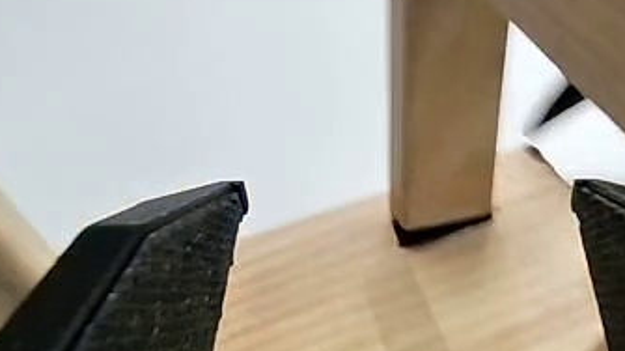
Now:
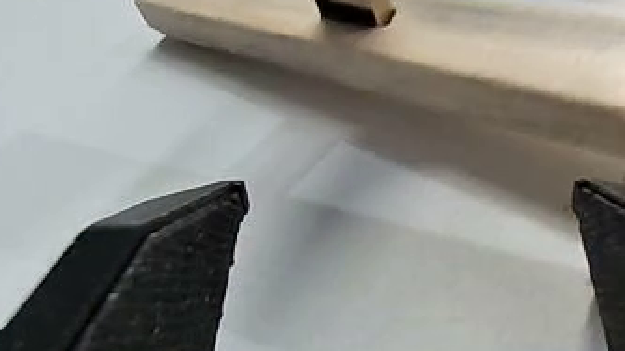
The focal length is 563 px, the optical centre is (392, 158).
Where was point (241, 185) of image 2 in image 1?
on the gripper
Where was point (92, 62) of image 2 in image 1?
out of view
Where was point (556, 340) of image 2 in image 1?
out of view
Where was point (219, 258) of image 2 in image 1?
on the gripper
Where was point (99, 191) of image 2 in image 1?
out of view
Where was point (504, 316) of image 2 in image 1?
out of view
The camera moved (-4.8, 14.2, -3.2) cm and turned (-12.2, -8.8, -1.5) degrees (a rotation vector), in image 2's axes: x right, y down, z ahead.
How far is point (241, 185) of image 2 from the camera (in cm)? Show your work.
Same point in image 1: it moves with the camera, so can't triangulate
Depth ≈ 10.2 cm
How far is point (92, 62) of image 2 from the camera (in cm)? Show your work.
Same point in image 1: out of view, so can't triangulate
Depth ≈ 23.5 cm
